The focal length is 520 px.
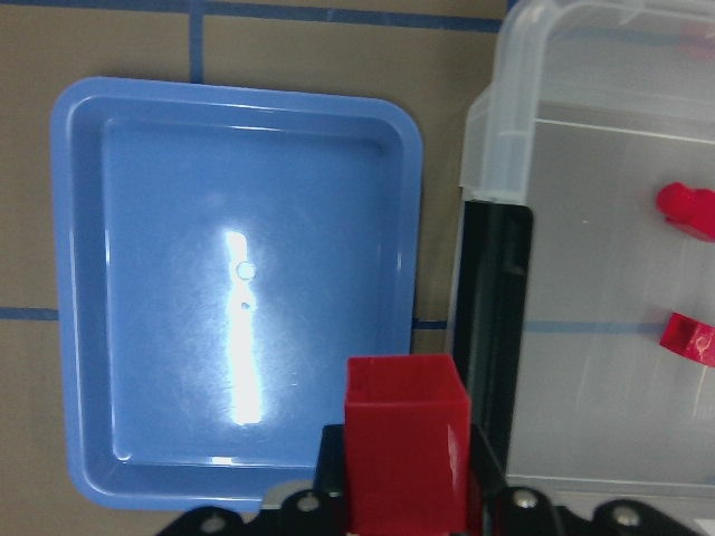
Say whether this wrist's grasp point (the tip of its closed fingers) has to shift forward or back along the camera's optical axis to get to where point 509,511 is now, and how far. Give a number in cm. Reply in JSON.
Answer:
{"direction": "back", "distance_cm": 5.3}

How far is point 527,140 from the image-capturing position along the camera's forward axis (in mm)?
268

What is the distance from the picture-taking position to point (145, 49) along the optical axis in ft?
1.24

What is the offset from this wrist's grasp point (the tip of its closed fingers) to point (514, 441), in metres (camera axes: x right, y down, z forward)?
(0.122, 0.095, 0.294)

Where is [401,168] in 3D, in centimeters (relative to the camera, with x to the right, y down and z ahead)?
(2.9, -7.4, 38.5)

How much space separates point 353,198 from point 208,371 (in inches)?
7.29

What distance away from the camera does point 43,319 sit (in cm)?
41.0

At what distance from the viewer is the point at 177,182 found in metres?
0.40

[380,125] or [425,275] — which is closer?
[380,125]

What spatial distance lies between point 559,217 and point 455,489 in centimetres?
33.4

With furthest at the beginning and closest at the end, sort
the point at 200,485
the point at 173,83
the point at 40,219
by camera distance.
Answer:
the point at 200,485, the point at 40,219, the point at 173,83

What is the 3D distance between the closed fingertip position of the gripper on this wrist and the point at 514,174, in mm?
167

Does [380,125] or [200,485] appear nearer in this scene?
[380,125]

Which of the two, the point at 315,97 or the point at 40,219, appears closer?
the point at 315,97

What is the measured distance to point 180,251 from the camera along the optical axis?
0.41 m

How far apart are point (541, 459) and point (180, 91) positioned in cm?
42.3

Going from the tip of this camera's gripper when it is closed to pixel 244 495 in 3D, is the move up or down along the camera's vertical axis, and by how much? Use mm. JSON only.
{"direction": "down", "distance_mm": 128}

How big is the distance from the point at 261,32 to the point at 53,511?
43.4cm

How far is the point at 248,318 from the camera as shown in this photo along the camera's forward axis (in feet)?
1.38

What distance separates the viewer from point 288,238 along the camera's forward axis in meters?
0.41

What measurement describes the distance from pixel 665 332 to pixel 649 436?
0.10 m

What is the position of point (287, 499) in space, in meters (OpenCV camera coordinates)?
(-0.017, 0.052, 0.115)

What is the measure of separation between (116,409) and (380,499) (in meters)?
0.36

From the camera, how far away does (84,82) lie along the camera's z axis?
348mm

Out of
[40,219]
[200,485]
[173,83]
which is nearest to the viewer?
[173,83]

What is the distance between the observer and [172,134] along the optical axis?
390mm

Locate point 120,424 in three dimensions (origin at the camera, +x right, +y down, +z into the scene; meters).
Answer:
(-0.198, 0.129, 0.422)
